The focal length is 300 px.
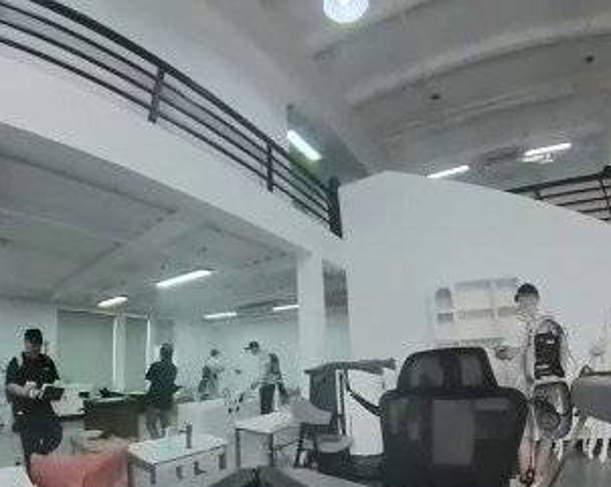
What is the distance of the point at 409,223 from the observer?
4.411 metres

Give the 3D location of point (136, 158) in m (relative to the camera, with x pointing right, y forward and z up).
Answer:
(-1.138, 1.961, 0.637)

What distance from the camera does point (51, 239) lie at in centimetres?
309.4

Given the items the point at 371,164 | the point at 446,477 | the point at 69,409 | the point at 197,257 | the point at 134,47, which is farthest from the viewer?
the point at 371,164

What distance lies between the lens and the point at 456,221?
407.5 cm

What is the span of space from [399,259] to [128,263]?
4.019 meters

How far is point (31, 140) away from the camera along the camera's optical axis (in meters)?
1.415

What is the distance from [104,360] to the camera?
5762 mm

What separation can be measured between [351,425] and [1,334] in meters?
6.771

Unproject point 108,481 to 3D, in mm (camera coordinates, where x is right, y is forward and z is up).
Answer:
(-1300, 1367, -1554)

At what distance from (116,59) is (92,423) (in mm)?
4927

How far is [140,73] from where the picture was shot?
2430 mm

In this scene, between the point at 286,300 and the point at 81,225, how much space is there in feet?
15.566

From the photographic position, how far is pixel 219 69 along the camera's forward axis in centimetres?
372.2

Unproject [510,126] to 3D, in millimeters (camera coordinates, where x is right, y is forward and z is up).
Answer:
(5256, 7426, 3181)

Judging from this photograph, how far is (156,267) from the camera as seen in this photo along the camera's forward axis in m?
4.589

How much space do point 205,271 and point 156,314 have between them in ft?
11.342

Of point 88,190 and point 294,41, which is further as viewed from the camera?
point 294,41

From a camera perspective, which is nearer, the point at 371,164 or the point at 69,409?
the point at 69,409

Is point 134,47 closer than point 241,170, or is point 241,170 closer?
point 134,47

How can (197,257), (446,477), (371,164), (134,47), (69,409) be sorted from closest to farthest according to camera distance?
(446,477) < (134,47) < (197,257) < (69,409) < (371,164)

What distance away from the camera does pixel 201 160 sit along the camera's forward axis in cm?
250.1

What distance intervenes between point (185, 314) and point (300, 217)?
14.643 feet
